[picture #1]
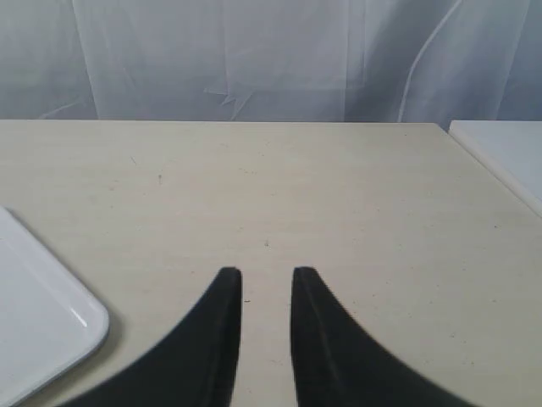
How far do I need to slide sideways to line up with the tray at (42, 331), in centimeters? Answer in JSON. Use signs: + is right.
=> {"right_cm": -16.7}
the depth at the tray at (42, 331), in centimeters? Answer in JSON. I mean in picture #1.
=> {"result_cm": 31.6}
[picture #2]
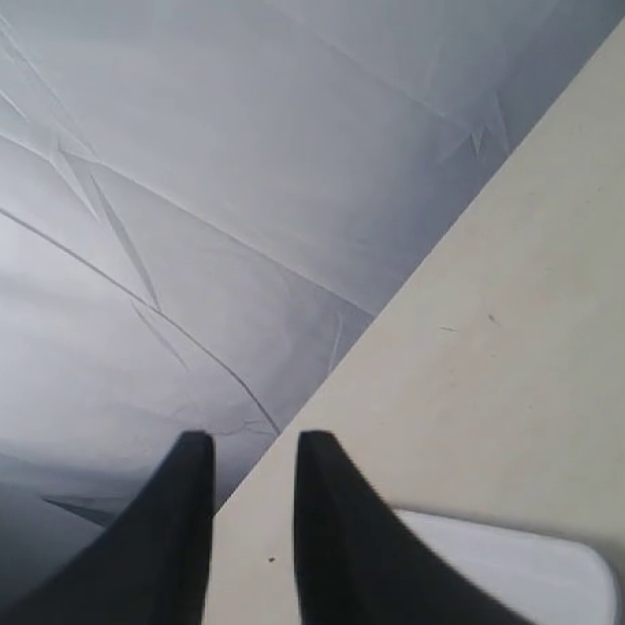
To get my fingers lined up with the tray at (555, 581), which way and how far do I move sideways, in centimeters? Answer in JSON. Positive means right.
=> {"right_cm": 14.8}
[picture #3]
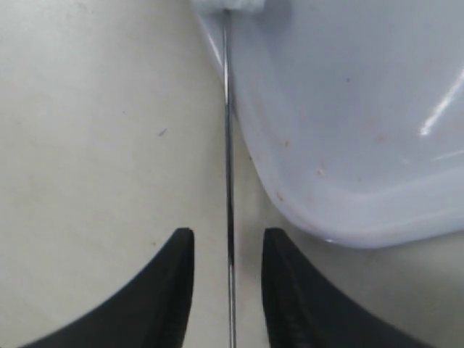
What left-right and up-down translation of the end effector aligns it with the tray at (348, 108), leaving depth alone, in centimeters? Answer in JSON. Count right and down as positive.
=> {"right_cm": 3.9, "down_cm": -4.7}
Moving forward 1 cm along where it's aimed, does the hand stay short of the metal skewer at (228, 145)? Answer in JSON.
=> {"result": true}
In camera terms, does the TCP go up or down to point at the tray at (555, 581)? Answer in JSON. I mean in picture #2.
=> {"result": "down"}
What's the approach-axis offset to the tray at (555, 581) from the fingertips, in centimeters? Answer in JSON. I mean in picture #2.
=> {"result_cm": 16.1}
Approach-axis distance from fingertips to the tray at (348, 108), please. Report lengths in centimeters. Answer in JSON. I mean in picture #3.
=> {"result_cm": 1.4}
